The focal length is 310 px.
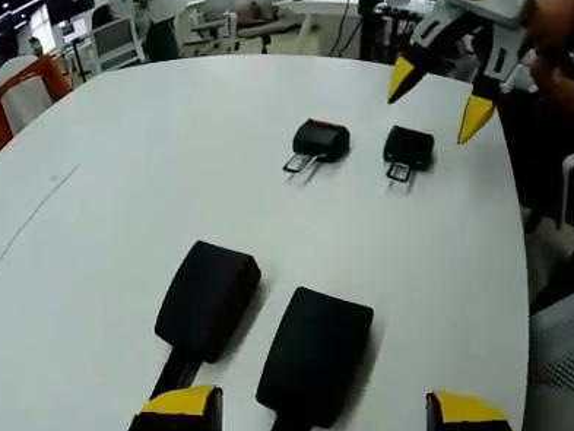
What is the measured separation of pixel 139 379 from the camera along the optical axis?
0.570 ft

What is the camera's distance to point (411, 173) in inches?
11.66

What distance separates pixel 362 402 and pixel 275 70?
0.551m

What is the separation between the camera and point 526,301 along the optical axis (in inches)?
7.19

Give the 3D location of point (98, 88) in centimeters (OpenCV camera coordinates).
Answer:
(-51.4, -35.1, 67.5)

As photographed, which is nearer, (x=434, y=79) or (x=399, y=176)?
(x=399, y=176)

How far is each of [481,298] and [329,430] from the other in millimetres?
145

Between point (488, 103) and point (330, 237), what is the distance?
0.185 meters

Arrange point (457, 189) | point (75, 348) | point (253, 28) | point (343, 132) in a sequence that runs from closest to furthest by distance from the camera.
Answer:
point (75, 348) → point (457, 189) → point (343, 132) → point (253, 28)

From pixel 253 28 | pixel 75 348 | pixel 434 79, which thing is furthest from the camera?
pixel 253 28

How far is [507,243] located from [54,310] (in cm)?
41.3

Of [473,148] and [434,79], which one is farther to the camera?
[434,79]

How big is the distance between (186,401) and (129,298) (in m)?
0.162

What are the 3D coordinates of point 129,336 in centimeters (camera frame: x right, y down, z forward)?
(-12.0, 8.6, 19.7)

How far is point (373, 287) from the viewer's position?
21.0cm

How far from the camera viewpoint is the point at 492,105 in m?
0.216

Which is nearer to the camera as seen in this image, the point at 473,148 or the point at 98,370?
the point at 98,370

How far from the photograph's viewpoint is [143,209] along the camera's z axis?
0.958ft

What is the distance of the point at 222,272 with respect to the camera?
0.638 ft

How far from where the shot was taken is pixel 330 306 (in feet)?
0.550

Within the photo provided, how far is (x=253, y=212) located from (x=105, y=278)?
5.77 inches

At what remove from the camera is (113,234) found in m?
0.272

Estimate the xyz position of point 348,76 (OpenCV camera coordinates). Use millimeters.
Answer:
(102, -245, 497)
